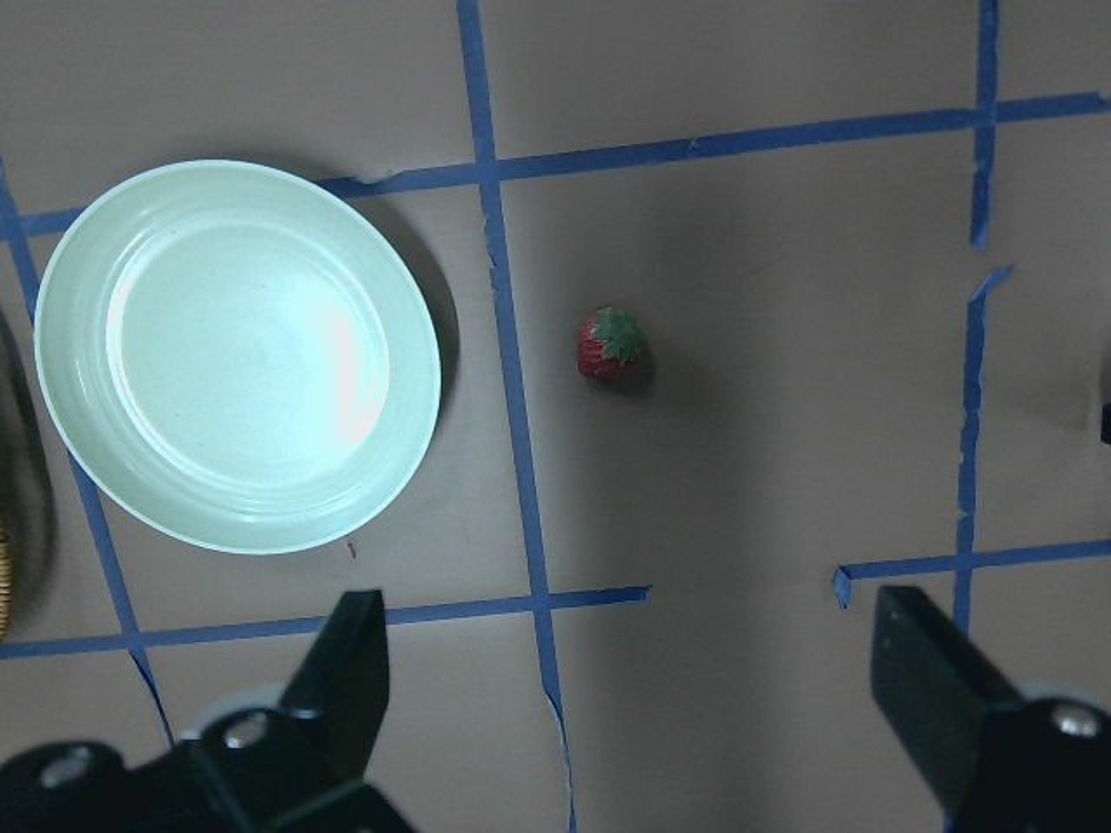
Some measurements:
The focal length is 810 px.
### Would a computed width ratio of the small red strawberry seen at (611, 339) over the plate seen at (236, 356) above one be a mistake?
Yes

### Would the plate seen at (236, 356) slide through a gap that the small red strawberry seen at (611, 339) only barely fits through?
No

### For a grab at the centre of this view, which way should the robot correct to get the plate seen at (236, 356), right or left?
Left

